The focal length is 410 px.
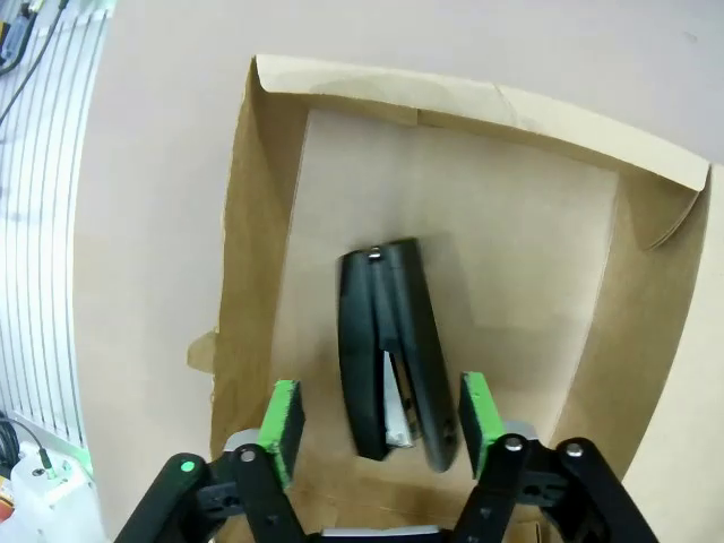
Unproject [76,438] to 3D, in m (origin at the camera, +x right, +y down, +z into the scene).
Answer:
(-0.407, 0.224, 0.449)

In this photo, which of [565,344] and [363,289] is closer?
[363,289]

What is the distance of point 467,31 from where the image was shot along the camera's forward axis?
198 mm

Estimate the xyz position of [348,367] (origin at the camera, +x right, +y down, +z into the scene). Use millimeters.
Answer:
(-7, 43, 200)

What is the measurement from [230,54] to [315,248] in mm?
134

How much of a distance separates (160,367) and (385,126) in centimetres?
21.3

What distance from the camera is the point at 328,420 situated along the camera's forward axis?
242mm

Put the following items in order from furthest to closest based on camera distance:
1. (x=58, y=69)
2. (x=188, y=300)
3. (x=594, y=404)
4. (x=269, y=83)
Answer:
(x=58, y=69) > (x=188, y=300) > (x=594, y=404) > (x=269, y=83)

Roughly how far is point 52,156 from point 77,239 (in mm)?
265

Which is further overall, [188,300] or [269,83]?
[188,300]

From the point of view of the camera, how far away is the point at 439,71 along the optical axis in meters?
0.20

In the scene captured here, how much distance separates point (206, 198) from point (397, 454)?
0.20 m

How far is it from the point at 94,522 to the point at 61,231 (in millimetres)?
406

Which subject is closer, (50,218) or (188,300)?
(188,300)

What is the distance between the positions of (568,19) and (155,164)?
10.77 inches

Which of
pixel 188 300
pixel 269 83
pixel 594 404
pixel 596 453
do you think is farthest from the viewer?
pixel 188 300

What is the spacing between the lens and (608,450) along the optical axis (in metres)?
0.16

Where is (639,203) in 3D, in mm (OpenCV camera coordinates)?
(142, -40, 173)

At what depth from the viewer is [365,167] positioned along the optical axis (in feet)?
0.71

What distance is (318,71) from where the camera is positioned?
0.13 meters

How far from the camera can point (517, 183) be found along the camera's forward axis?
0.21 metres

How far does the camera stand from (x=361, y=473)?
0.802 ft

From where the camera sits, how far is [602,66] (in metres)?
0.19
